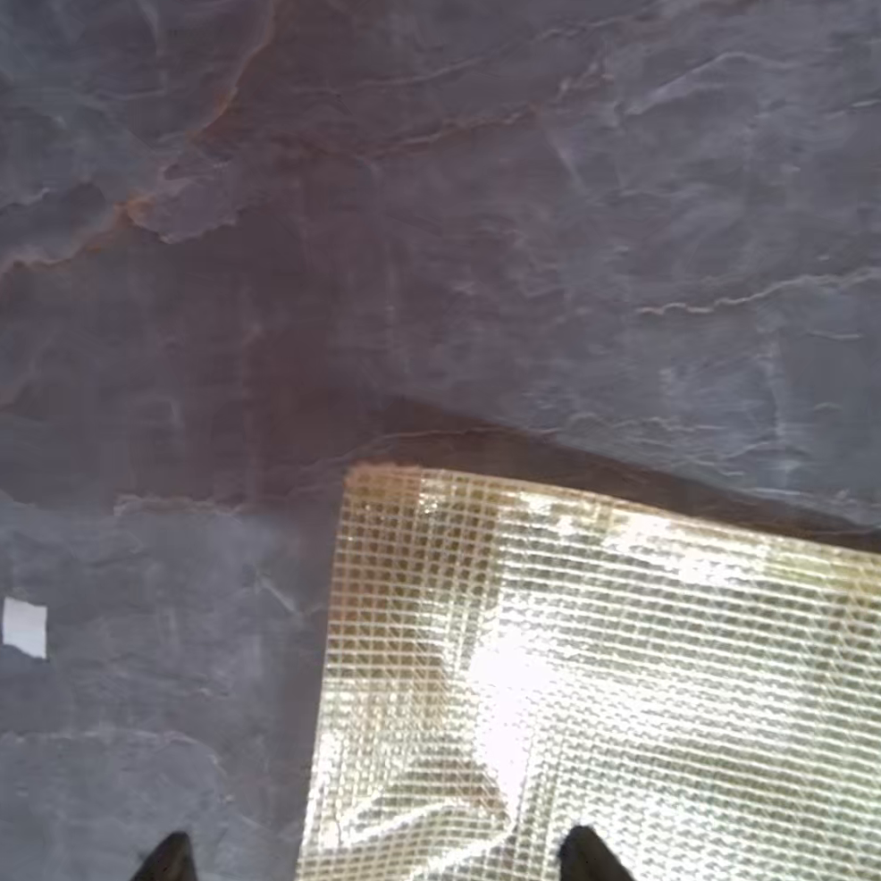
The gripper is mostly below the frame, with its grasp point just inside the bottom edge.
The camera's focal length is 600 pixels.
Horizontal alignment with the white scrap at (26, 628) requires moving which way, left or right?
Left
